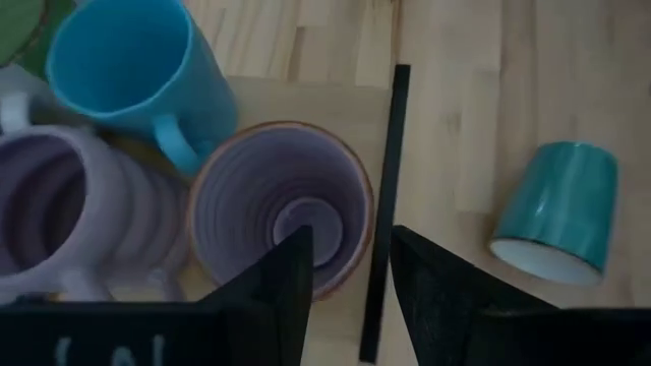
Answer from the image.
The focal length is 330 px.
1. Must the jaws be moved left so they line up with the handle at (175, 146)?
yes
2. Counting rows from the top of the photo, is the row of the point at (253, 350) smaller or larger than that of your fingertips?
larger
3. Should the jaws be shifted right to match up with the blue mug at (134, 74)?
no
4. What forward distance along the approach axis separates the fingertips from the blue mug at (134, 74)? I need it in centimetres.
14.8 cm
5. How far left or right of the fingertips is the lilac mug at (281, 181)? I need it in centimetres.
3.8 cm left
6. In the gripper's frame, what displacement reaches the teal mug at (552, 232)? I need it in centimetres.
18.4 cm right, then 7.8 cm down, then 15.7 cm forward
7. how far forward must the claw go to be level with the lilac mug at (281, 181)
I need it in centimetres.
8.5 cm
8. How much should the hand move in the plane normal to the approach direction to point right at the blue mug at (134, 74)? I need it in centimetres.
14.8 cm left, then 5.1 cm up
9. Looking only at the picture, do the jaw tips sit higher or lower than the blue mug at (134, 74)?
lower
